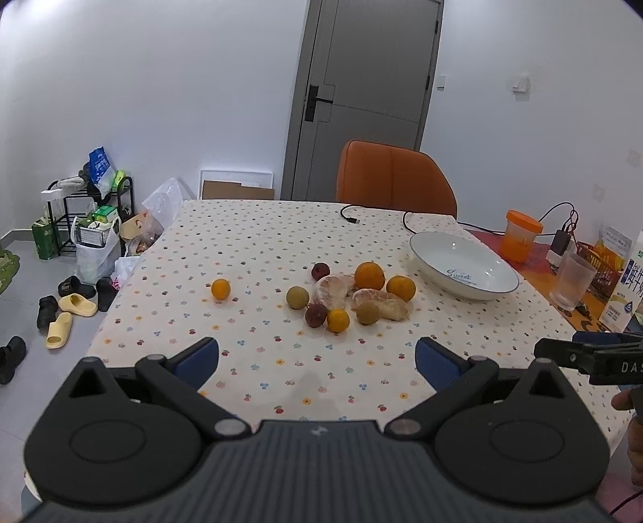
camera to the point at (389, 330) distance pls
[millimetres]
340 millimetres.
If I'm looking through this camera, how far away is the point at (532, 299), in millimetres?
457 millimetres.
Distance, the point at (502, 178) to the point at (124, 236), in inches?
80.7 inches.
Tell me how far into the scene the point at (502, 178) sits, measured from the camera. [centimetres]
117.0 centimetres.
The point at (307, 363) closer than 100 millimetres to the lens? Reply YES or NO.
NO.
